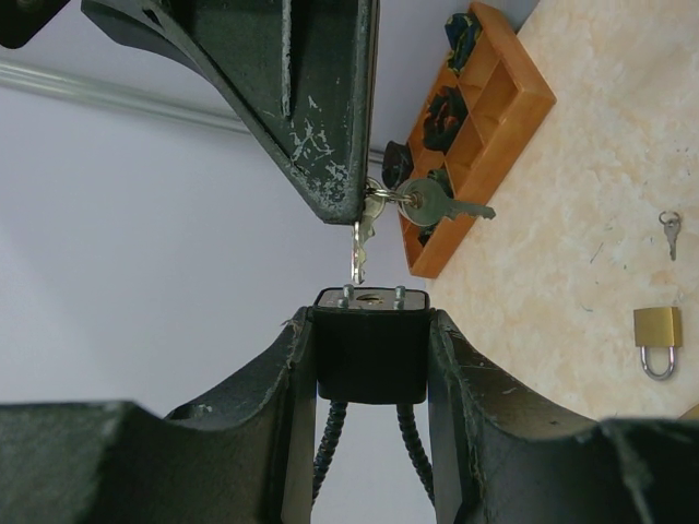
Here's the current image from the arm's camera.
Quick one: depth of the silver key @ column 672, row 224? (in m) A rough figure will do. I'd estimate 0.38 meters.
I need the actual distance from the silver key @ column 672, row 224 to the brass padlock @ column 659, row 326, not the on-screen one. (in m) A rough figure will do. approx 0.09 meters
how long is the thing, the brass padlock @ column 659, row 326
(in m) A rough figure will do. Looks like 0.06 meters.
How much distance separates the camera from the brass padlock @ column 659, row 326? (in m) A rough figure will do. Depth: 0.37 meters.
